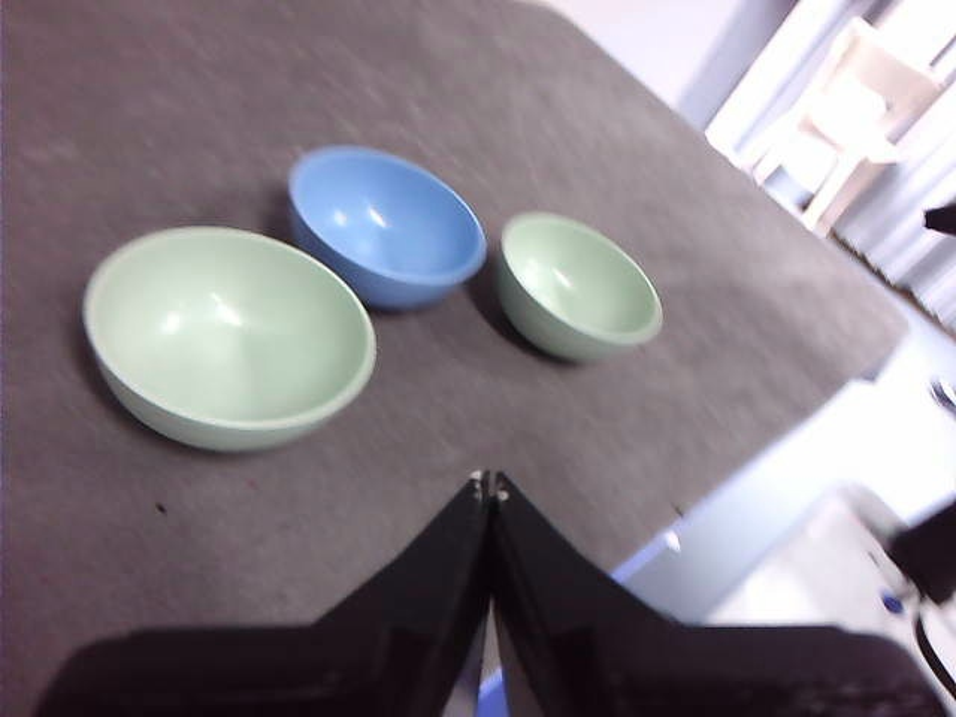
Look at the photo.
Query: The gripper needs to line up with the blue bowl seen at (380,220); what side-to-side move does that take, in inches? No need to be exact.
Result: 3 inches to the left or so.
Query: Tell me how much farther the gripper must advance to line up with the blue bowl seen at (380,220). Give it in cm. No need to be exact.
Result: 41 centimetres.
